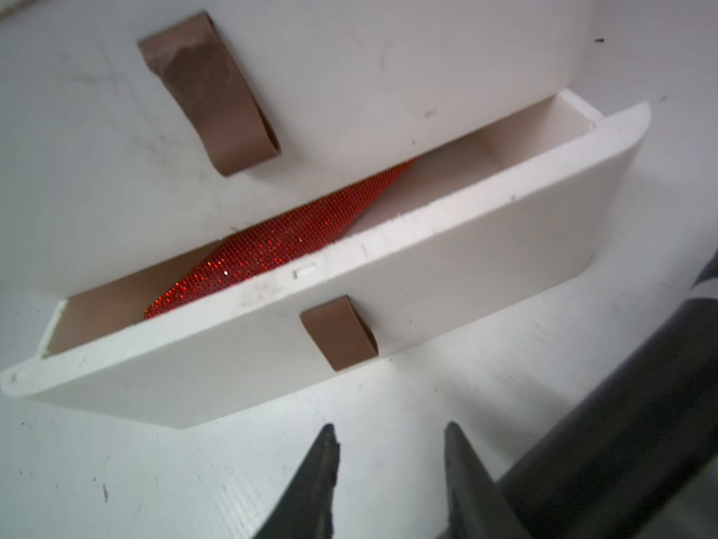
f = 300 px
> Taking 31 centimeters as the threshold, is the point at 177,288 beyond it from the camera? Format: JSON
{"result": false}
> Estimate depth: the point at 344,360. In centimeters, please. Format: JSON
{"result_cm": 12.7}
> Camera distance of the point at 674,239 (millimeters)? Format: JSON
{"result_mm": 141}
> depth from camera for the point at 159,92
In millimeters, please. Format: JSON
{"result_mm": 93}
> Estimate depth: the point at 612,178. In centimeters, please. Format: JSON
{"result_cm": 9.8}
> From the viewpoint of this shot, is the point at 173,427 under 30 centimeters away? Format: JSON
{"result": true}
